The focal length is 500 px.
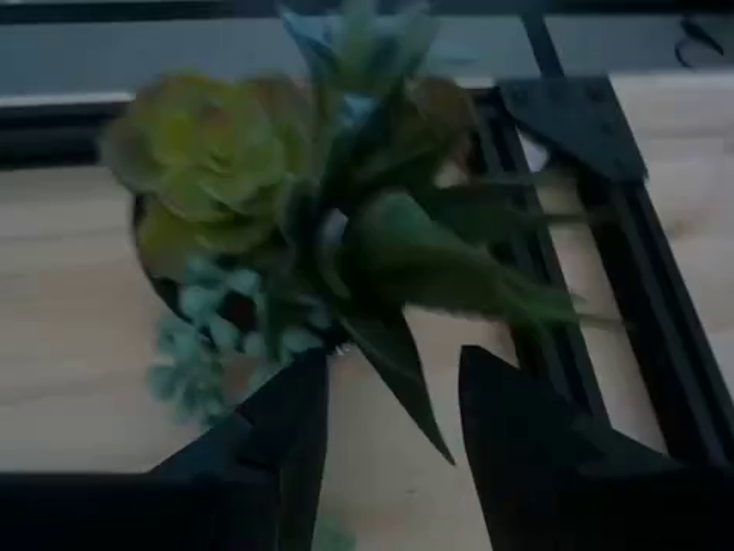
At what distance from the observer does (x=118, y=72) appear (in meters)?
1.19

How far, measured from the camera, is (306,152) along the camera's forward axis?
14.9cm

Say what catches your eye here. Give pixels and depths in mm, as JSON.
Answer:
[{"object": "small potted succulent", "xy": [303, 201], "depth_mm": 143}, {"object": "black frame rail", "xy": [638, 260], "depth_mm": 226}]

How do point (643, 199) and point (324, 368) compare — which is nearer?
point (324, 368)

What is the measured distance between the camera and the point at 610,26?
60.77 inches

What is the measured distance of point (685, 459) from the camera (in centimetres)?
20.2

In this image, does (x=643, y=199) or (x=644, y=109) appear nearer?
(x=643, y=199)

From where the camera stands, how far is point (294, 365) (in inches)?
3.59

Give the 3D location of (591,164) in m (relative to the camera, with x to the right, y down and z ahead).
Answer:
(0.104, -0.052, 0.239)

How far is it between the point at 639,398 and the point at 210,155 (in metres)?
0.20

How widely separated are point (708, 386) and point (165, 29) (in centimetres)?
143.1

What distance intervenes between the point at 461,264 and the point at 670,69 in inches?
68.25

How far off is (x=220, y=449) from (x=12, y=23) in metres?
1.57

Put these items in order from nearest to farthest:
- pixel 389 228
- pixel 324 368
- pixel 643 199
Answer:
pixel 324 368, pixel 389 228, pixel 643 199

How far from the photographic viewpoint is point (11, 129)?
8.17 inches

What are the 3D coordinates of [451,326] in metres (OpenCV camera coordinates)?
(0.036, 0.022, 0.219)

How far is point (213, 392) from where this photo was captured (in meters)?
0.18

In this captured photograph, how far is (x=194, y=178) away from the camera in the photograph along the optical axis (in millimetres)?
145
